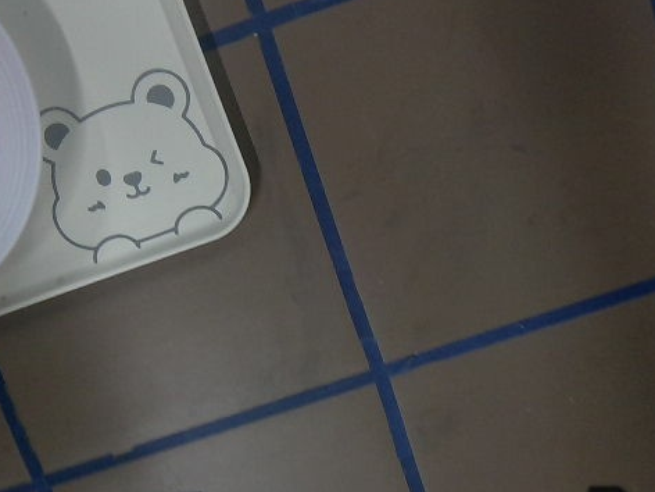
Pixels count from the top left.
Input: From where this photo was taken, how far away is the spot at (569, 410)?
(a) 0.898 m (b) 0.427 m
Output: b
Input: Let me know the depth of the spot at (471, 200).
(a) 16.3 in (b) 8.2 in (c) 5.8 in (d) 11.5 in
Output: a
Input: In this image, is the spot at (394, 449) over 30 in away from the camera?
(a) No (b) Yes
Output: a
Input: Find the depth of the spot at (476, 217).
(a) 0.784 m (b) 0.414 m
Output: b
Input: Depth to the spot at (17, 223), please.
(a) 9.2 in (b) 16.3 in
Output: b
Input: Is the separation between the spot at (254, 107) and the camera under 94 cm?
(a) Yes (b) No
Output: a
